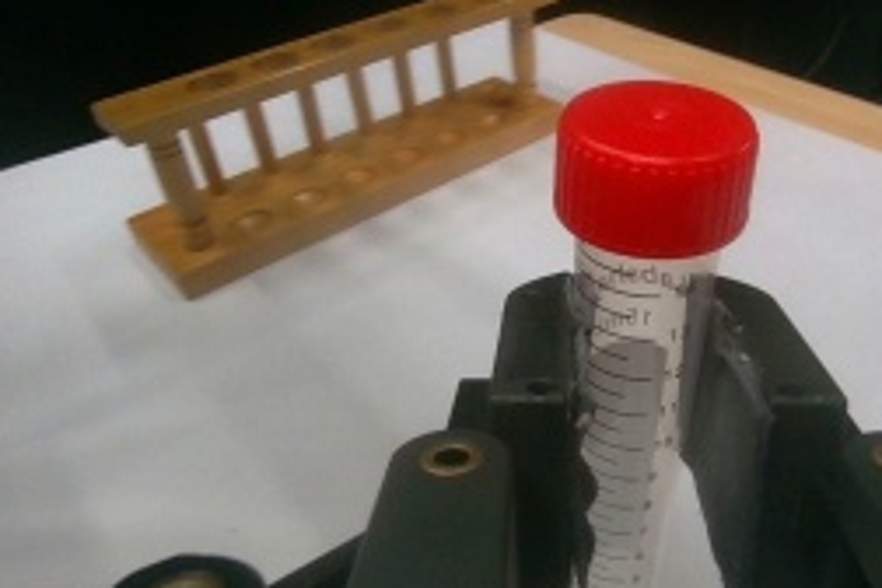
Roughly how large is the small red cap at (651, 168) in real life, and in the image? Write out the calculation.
Real span ≈ 1.7 cm
Edge pixels: (558, 159), (750, 178)
Apparent span = √((750 − 558)² + (178 − 159)²) = 193 px
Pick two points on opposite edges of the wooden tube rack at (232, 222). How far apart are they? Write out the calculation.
Real span ≈ 8.7 cm
Edge pixels: (322, 36), (376, 210)
Apparent span = √((376 − 322)² + (210 − 36)²) = 182 px
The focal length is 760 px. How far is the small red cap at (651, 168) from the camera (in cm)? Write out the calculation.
Depth = focal length × real span / apparent span = 760 × 1.7 / 193 = 6.7 cm
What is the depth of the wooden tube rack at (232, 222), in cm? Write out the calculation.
Depth = focal length × real span / apparent span = 760 × 8.7 / 182 = 36.3 cm
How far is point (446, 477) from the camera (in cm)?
6.5
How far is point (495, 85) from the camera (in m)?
0.485
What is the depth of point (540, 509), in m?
0.074
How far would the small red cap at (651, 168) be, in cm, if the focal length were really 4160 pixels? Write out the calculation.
Depth = focal length × real span / apparent span = 4160 × 1.7 / 193 = 36.6 cm
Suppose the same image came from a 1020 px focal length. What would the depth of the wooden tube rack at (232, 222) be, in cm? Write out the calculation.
Depth = focal length × real span / apparent span = 1020 × 8.7 / 182 = 48.8 cm
